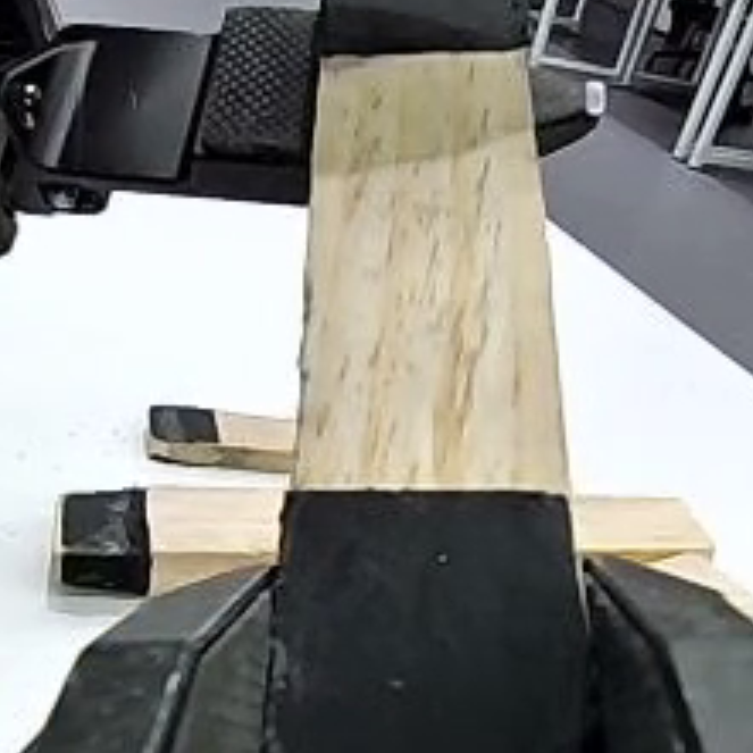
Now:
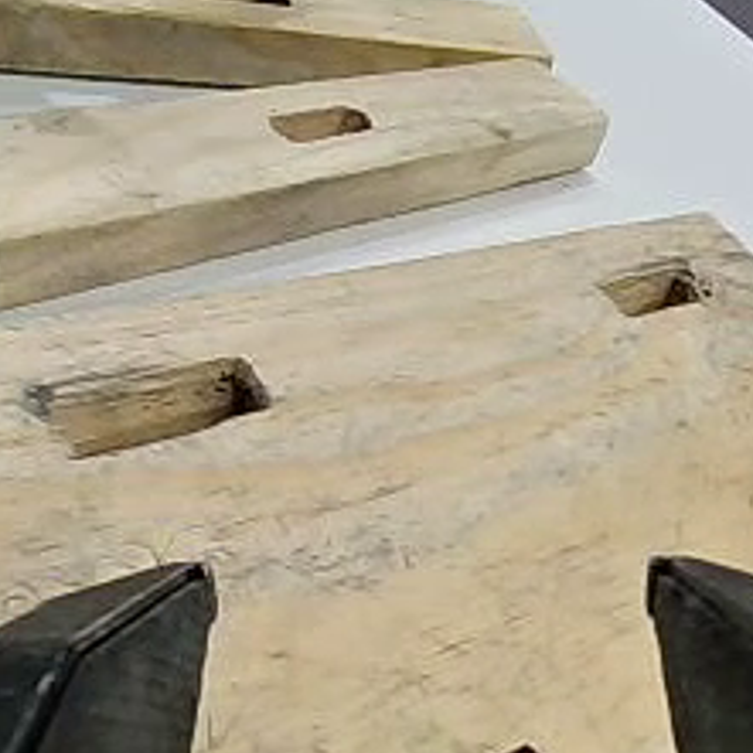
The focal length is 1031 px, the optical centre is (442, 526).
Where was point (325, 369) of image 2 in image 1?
out of view
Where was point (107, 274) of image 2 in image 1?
out of view
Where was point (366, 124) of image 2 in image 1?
hidden
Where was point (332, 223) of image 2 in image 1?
hidden
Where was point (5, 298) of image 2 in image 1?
out of view
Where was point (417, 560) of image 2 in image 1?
out of view
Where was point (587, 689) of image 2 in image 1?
out of view
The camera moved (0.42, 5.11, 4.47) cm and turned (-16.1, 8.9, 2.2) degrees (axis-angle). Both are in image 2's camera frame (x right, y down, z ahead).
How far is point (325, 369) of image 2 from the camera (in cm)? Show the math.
Same point in image 1: out of view, so can't triangulate
Depth by eye ~ 19.9 cm
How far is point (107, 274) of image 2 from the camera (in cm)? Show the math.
Same point in image 1: out of view, so can't triangulate
Depth by eye ~ 22.5 cm
